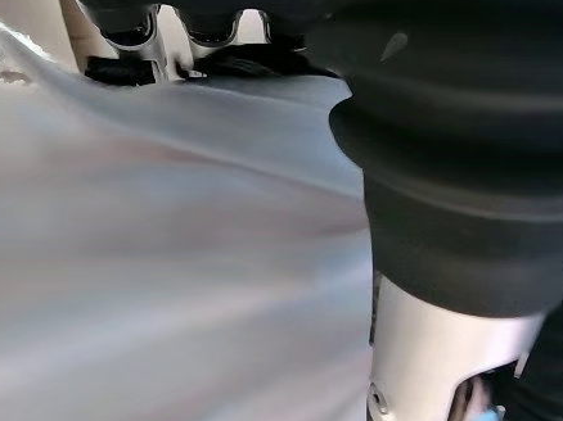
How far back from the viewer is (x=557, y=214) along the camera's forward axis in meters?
0.072

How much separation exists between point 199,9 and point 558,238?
0.255ft

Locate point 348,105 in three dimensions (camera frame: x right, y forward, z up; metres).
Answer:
(0.010, 0.064, 0.016)

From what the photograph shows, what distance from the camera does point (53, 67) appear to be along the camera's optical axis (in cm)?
10.2

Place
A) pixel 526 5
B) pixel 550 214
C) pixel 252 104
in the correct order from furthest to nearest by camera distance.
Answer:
pixel 252 104 > pixel 550 214 > pixel 526 5

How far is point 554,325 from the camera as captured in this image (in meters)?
0.146

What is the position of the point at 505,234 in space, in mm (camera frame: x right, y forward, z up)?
(42, 80, -5)

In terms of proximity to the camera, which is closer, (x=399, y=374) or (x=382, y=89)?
(x=382, y=89)

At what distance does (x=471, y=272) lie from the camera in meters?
0.067

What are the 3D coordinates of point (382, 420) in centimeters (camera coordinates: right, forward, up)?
(2.3, 9.5, -5.0)

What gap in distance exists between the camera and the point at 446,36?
47 millimetres

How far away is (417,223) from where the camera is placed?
65mm

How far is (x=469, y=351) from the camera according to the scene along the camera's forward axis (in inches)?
2.90

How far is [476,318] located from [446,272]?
13 millimetres

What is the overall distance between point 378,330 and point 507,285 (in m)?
0.027

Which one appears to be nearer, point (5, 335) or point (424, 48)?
point (424, 48)

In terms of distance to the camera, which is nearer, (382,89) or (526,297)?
(382,89)

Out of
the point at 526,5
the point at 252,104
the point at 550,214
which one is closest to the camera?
the point at 526,5

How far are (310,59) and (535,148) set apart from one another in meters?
0.039

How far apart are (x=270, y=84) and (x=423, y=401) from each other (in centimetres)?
9.1

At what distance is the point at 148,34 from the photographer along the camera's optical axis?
0.090 m

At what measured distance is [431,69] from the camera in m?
0.049

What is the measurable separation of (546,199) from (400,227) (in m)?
0.024
